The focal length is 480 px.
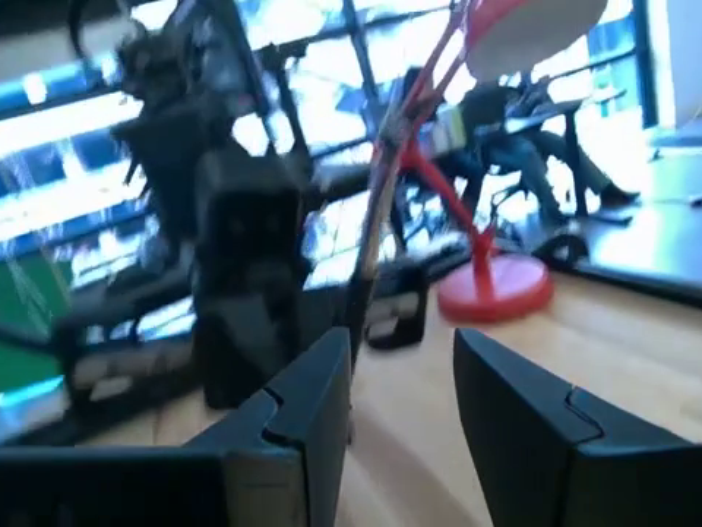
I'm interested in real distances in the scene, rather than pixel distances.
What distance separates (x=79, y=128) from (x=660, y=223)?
3548 mm

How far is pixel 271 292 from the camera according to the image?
0.231m

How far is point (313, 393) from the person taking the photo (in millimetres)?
72

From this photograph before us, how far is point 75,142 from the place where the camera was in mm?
2930

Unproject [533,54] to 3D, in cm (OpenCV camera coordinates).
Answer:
(15.7, -17.9, 40.1)

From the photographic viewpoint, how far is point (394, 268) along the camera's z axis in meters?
0.261

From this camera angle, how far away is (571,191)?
11.008ft

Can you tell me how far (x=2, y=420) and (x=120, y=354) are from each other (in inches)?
24.24

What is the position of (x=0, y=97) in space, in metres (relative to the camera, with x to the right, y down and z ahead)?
(-2.000, -0.948, 2.737)

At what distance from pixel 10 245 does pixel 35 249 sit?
13.5cm

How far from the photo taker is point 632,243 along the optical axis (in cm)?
260.7

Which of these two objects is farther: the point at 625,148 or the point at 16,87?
the point at 625,148

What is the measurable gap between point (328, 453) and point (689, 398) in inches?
15.76

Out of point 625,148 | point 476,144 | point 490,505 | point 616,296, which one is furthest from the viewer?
point 625,148

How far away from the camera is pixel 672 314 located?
471mm

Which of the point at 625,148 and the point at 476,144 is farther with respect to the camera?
the point at 625,148

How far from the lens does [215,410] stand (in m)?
0.219

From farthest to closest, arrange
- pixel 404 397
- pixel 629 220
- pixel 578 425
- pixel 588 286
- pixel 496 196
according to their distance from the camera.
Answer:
pixel 496 196, pixel 629 220, pixel 588 286, pixel 404 397, pixel 578 425

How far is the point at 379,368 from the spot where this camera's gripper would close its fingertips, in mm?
449

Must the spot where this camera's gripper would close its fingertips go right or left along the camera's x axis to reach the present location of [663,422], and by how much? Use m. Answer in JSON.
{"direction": "right", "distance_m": 0.222}

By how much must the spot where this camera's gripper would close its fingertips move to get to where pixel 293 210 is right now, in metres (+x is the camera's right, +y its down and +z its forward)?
(-0.043, -0.045, 0.129)

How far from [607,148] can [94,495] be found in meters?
4.679

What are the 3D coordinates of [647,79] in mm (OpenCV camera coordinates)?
(2691, -1668, 4183)

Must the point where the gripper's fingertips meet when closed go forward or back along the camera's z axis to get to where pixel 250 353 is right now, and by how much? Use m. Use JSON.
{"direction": "forward", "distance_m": 0.092}

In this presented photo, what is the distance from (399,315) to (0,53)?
3.356 m

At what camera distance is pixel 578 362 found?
445 millimetres

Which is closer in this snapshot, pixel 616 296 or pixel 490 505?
pixel 490 505
